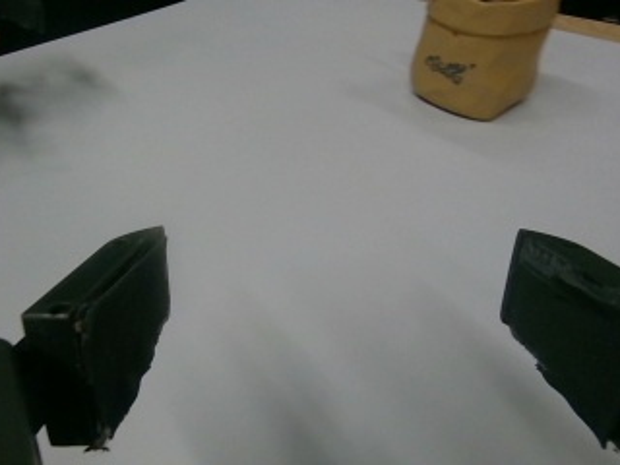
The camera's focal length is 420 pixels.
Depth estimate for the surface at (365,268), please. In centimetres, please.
21.2 cm

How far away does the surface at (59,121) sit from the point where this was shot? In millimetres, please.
350 mm

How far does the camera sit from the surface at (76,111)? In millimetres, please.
361 mm

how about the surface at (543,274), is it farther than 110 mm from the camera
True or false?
false

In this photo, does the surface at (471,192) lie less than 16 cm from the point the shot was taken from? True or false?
false

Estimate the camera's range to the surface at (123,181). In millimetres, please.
282 mm

